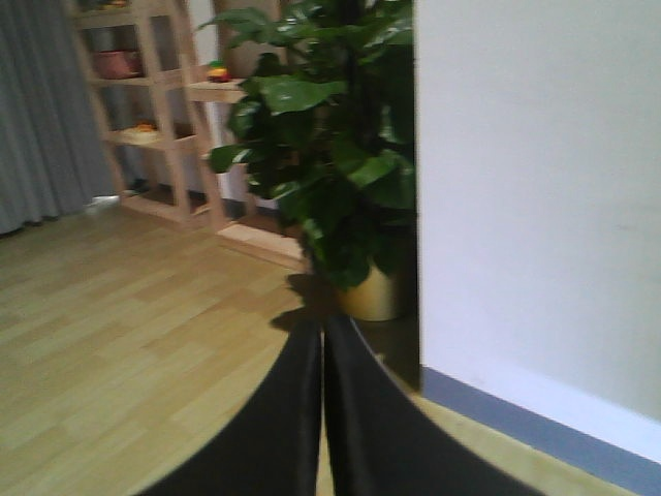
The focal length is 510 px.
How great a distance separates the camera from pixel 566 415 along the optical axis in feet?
3.97

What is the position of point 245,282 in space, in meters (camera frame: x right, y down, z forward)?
(-0.326, 0.251, 2.244)

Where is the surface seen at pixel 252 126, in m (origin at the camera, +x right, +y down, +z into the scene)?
(-0.223, -0.330, 1.704)

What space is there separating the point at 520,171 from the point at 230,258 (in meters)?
1.67

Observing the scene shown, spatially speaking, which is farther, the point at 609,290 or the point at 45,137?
the point at 45,137

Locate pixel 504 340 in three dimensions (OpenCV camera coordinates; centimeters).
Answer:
(44.6, 27.7, 124.2)

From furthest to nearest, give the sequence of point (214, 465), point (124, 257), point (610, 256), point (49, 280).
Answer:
1. point (124, 257)
2. point (49, 280)
3. point (610, 256)
4. point (214, 465)

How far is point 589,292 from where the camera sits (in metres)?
1.05

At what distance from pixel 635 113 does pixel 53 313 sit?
2.12 metres

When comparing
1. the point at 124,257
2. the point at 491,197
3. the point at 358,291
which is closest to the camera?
the point at 491,197

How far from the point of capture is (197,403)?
1556 millimetres

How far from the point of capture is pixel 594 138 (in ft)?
3.11

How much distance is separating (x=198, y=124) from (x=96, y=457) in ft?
5.32

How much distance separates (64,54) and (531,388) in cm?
309.5

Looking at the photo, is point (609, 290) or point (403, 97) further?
point (403, 97)

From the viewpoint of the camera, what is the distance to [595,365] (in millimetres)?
1106

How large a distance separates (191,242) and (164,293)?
1.794 ft

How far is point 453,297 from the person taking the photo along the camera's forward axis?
4.263 feet

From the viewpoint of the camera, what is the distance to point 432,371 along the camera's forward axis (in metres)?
1.46

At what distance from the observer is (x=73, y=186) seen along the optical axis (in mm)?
3236

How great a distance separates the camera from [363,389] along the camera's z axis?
8.5cm

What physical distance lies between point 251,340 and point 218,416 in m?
0.38
